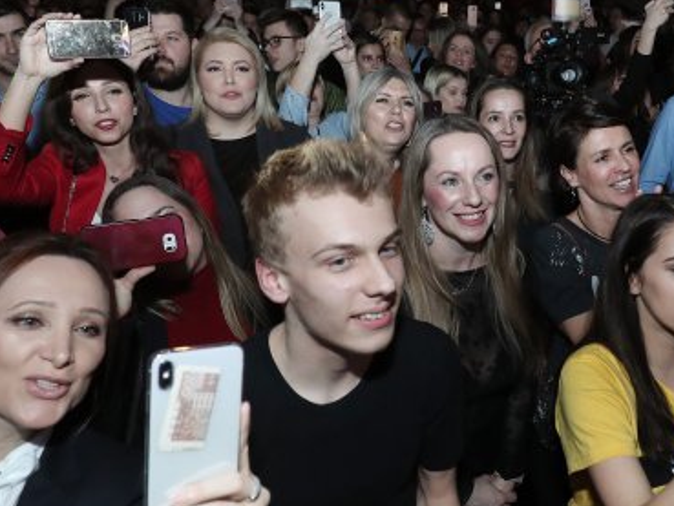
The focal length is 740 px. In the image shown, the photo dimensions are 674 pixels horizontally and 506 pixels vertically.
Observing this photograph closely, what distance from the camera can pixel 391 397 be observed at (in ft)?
5.64

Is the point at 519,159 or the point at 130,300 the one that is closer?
the point at 130,300

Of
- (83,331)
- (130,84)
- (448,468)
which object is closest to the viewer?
(83,331)

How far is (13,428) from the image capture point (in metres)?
1.50

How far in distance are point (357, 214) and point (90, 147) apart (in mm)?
1797

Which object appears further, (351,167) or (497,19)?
(497,19)

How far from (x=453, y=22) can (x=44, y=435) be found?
5.61 metres

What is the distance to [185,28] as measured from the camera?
3.97 metres

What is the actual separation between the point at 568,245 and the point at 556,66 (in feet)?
8.22

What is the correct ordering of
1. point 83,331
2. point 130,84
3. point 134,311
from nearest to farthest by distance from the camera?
1. point 83,331
2. point 134,311
3. point 130,84

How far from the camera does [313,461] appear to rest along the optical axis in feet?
5.45

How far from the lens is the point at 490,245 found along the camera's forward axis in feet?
8.17

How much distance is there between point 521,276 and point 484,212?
1.06 ft

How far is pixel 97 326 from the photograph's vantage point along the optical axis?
149 cm

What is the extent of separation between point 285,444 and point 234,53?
7.21ft

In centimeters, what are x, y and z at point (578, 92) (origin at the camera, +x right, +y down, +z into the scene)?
(152, -101, 443)

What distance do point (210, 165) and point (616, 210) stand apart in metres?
1.78

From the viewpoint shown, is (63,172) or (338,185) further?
(63,172)

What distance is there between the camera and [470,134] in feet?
7.85

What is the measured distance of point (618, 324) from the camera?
1.73 m

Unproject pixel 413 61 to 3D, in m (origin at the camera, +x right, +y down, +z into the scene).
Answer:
(0.85, -2.10, 7.93)

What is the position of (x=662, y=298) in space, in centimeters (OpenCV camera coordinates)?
(77, 11, 166)

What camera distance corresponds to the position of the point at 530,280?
252 cm
